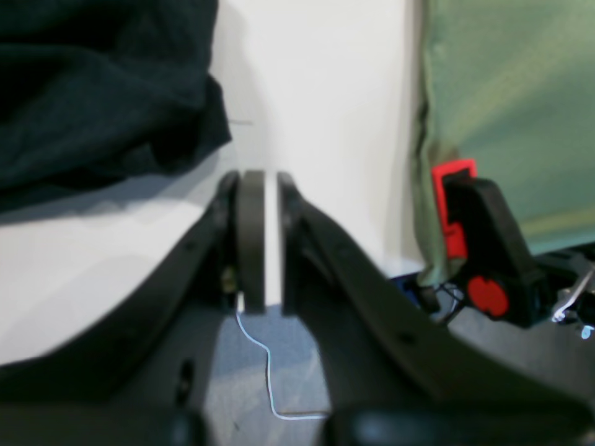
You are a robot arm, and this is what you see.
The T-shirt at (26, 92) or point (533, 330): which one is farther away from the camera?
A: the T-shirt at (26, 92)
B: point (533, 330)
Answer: B
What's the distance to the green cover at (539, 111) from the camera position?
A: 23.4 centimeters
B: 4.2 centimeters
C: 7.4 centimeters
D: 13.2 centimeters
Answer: A
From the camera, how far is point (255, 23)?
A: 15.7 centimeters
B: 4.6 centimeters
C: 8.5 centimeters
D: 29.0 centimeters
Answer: A
